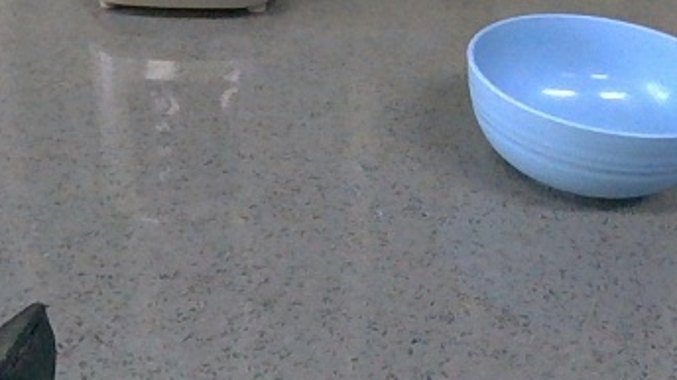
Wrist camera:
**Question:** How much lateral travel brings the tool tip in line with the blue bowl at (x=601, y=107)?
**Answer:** right 6.3 inches

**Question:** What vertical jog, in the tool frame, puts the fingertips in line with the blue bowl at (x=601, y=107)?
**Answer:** down 4.7 inches

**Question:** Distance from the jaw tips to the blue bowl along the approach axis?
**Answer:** about 12.5 inches

